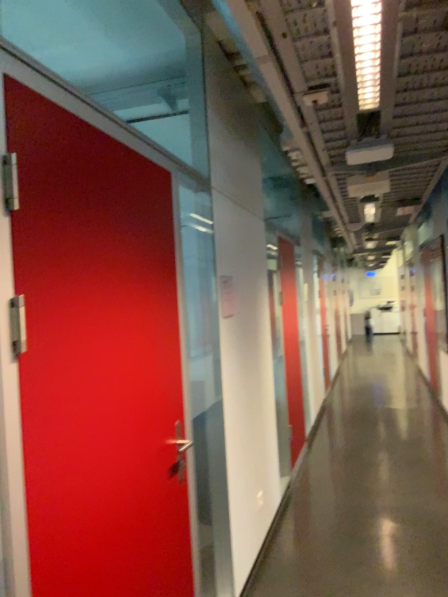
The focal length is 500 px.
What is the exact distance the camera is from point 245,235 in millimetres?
3125

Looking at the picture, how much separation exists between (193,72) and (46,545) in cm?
219

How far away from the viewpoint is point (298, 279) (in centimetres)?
486

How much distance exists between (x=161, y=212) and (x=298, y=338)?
311 cm

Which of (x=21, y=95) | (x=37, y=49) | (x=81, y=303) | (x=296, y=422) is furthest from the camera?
(x=296, y=422)

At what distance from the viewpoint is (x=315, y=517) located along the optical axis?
350cm

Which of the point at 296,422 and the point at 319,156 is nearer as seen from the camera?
the point at 319,156

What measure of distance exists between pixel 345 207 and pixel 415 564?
8.39ft

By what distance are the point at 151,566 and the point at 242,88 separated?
272cm

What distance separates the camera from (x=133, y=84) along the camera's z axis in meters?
3.14

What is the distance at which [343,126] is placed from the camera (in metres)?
2.21

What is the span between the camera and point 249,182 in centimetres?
331

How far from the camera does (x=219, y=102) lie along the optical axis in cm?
272

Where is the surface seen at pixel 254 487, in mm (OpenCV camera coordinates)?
(190, 1183, 3012)

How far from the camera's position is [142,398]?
5.33 ft

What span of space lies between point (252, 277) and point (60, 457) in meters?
2.18

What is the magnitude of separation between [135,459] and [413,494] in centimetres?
299

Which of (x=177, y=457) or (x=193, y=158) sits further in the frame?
(x=193, y=158)

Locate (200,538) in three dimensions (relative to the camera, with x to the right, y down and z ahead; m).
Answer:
(-0.11, 1.16, 2.34)

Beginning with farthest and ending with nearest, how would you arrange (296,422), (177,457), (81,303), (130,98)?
1. (296,422)
2. (130,98)
3. (177,457)
4. (81,303)

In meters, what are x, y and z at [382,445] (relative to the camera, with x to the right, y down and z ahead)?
(1.58, 1.51, 4.91)

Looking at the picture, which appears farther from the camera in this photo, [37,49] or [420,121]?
[37,49]

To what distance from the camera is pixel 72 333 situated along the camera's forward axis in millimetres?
1260
